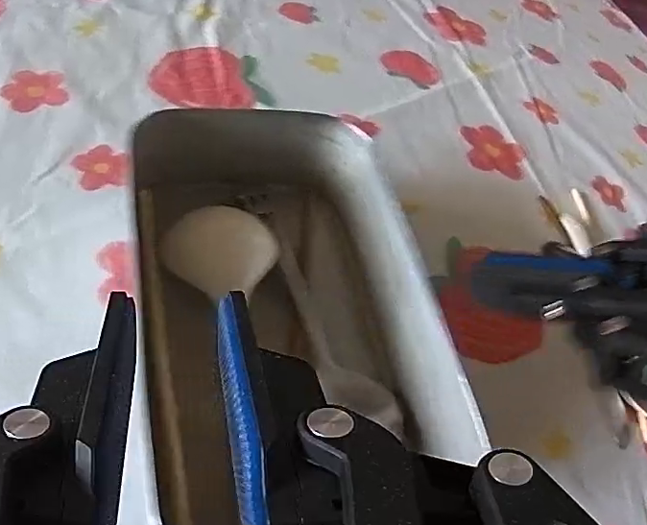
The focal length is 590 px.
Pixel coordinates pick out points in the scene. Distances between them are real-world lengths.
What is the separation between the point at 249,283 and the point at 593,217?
272 millimetres

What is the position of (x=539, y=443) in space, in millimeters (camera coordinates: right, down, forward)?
(113, 93, 277)

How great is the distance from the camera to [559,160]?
0.429m

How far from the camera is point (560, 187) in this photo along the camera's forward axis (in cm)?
40.9

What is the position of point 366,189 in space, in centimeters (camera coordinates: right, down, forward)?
(2.1, -3.5, 29.2)

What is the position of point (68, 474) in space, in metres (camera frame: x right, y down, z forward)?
(-0.033, 0.031, 0.073)

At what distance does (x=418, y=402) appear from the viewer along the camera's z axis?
25.2cm

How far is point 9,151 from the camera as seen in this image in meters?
0.286

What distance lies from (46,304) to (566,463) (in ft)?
0.871

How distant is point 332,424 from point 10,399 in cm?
18.3

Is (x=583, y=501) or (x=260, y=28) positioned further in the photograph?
(x=260, y=28)

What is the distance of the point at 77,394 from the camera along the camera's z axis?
86 mm

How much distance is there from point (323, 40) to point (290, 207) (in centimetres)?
18.6

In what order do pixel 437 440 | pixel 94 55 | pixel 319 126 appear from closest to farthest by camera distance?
pixel 437 440 < pixel 319 126 < pixel 94 55

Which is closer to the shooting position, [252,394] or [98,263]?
[252,394]

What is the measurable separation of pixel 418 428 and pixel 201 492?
0.095 m

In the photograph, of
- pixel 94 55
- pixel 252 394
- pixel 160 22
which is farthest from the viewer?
pixel 160 22

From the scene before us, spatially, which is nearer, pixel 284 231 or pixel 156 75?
pixel 284 231

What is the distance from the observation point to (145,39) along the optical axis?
37.9 cm

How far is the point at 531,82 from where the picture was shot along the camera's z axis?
19.40 inches

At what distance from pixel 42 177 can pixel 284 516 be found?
0.869ft

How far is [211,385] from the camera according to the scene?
0.806ft

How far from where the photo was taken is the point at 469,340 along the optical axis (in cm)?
30.3
